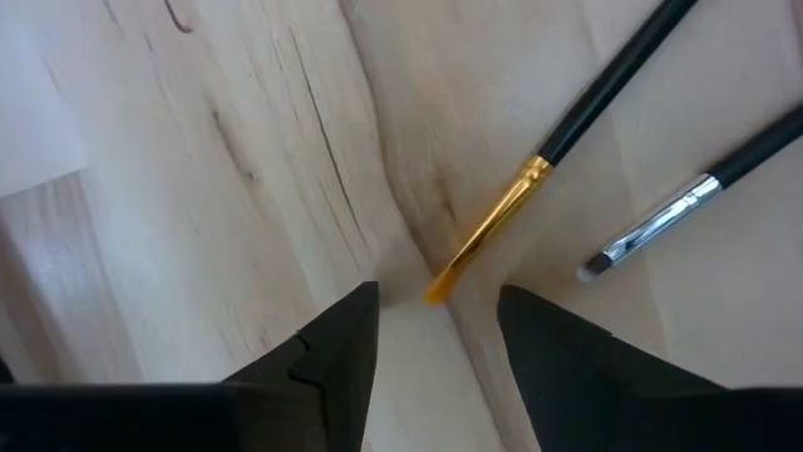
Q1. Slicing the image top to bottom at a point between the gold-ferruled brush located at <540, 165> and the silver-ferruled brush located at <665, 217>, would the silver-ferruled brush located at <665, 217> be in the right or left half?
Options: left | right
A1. right

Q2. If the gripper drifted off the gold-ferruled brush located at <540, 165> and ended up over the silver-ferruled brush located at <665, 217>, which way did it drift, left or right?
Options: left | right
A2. right

